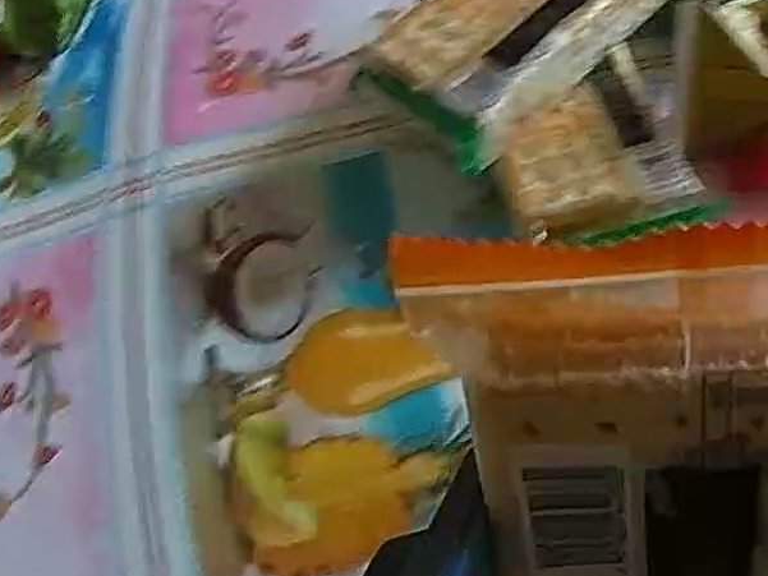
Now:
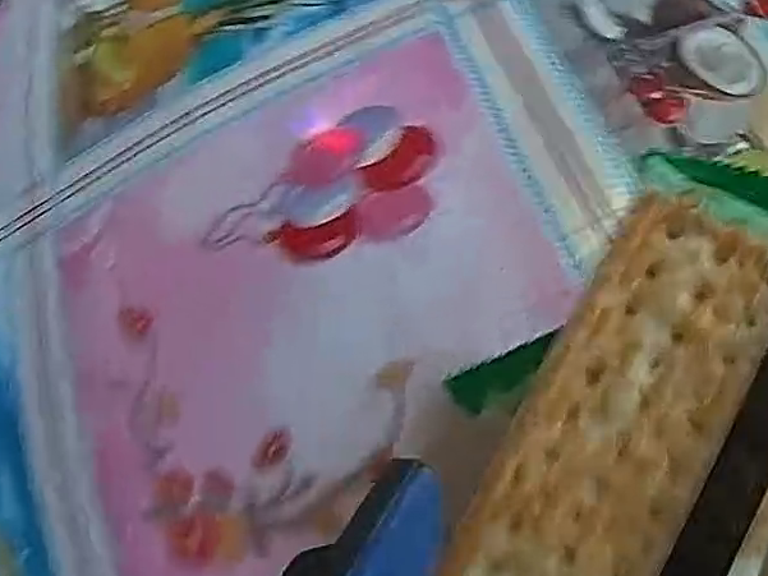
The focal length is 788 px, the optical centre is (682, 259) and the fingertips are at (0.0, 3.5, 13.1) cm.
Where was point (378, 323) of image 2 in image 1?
out of view
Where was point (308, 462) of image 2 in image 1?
[320, 48]
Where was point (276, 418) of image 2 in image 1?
[308, 26]
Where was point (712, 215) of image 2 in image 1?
out of view
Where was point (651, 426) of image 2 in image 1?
out of view
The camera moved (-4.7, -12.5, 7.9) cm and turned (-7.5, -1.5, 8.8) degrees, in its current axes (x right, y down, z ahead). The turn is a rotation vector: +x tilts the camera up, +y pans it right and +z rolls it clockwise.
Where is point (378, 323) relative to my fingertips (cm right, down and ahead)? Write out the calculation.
Same point in image 1: out of view, so can't triangulate
Depth ≈ 16.6 cm
Right of the camera ≈ -6.8 cm
Down from the camera ≈ 1.4 cm
From the fingertips = (right, down, depth) − fingertips = (-6.8, 1.4, 16.6) − (0.0, 3.5, 13.1) = (-6.8, -2.1, 3.5) cm
Would the fingertips close on that exact spot? no
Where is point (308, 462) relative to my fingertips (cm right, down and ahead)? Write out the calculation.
Same point in image 1: (320, 48)
Lens distortion: too large to triangulate
Depth ≈ 15.1 cm
Right of the camera ≈ -8.0 cm
Down from the camera ≈ 4.4 cm
From the fingertips = (right, down, depth) − fingertips = (-8.0, 4.4, 15.1) − (0.0, 3.5, 13.1) = (-8.0, 0.9, 2.0) cm
Would the fingertips close on that exact spot? no
